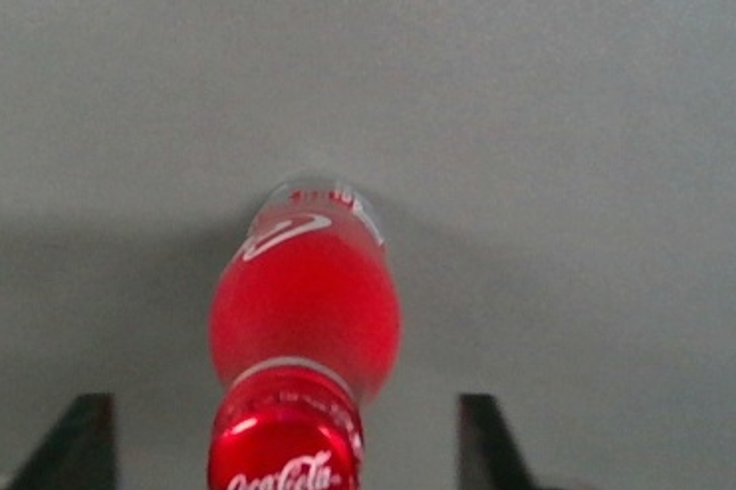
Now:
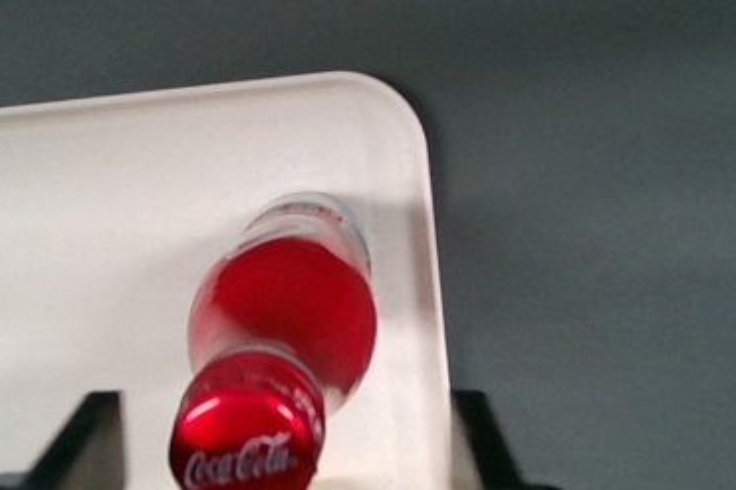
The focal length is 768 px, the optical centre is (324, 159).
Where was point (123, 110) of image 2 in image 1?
out of view
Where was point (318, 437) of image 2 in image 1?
moved
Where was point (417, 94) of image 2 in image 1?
out of view
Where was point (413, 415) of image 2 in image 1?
out of view
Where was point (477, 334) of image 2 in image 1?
out of view
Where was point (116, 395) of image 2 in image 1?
on the gripper
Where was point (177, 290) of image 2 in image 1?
out of view
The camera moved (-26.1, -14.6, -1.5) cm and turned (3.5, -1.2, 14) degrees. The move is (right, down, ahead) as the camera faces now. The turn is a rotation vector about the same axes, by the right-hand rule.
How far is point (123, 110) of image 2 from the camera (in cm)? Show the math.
In image 1: out of view, so can't triangulate
Estimated depth: about 31.0 cm
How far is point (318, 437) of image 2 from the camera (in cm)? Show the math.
In image 1: it moved, so can't triangulate
Estimated depth: about 13.8 cm
